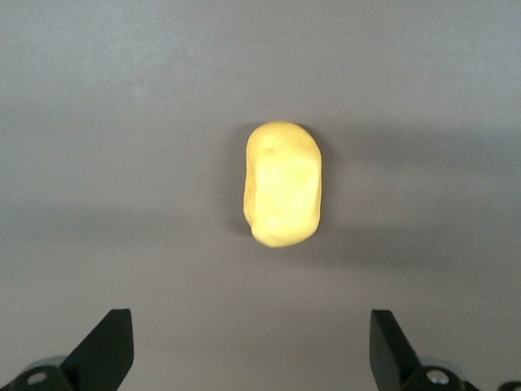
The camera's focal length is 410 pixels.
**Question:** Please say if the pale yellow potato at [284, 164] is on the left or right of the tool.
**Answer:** Going by the photo, right.

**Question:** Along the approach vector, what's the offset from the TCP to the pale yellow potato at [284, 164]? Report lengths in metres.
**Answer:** 0.109 metres ahead.

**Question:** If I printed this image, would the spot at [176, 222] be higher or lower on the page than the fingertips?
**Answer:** The spot at [176, 222] is higher in the image.

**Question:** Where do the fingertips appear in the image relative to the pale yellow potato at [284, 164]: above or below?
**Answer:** The fingertips appear below the pale yellow potato at [284, 164] in the image.

